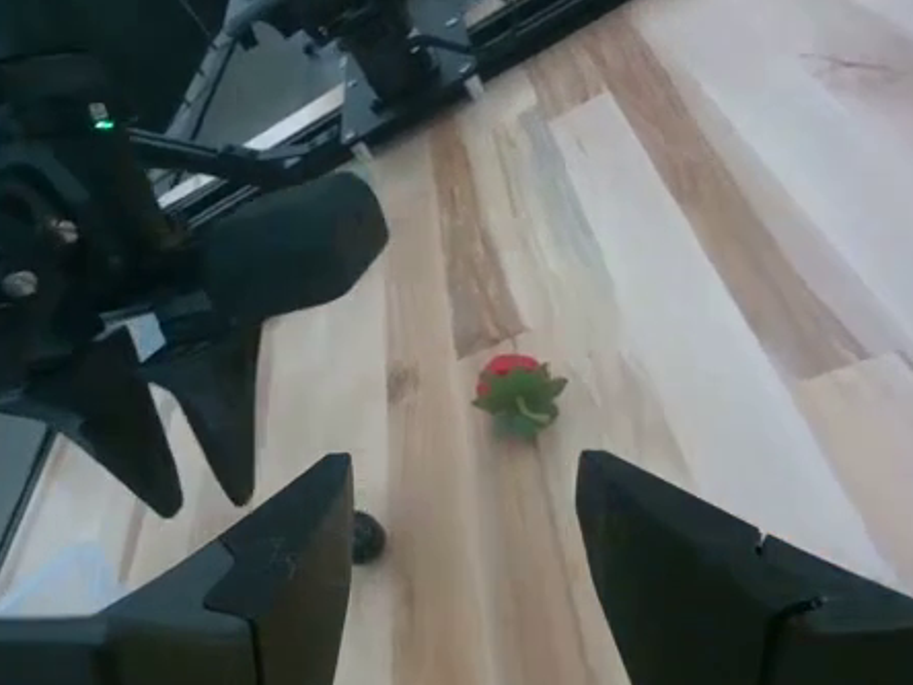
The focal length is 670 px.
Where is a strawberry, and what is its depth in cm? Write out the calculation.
Location: (517, 389)
Edge pixels: (480, 375), (555, 413)
Size in pixels = √((555 − 480)² + (413 − 375)²) = 84 px
Physical size ≈ 3.7 cm
Distance = focal length × physical size ÷ size in pixels = 670 × 3.7 ÷ 84 = 29.5 cm
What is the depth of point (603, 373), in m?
0.30
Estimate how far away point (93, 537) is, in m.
0.43
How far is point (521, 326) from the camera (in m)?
0.35
